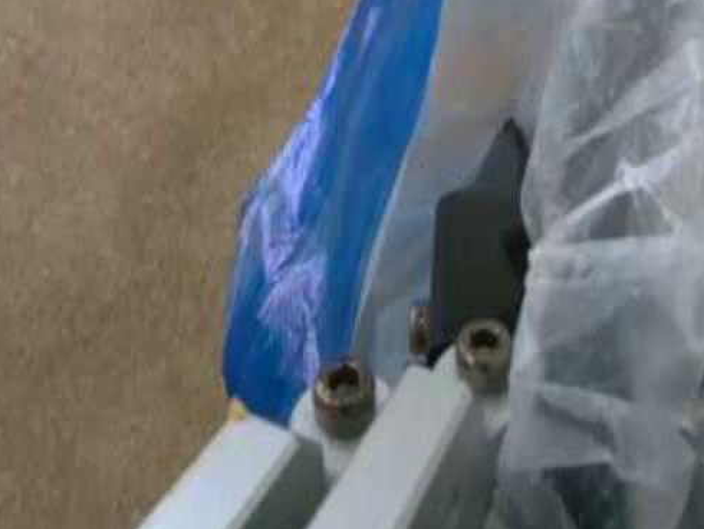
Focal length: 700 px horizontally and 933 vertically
Question: How far into the scene is the point at (23, 155), counting from the camera? Tell me briefly.
Answer: 533 mm or so.

Question: Could you estimate how far the point at (26, 42) is from the camera? Tell me briefly.
Answer: About 570 mm from the camera.

Question: Can you tell how far the point at (226, 66) is from the camera? Answer in a sentence.
Answer: That's 587 mm.

Question: Camera distance of the point at (85, 246)? Answer in a sentence.
Answer: The camera is 511 mm from the point at (85, 246).

Question: How far into the scene is the point at (174, 410), counting from the camera? Tell me briefly.
Answer: Somewhere near 475 mm.

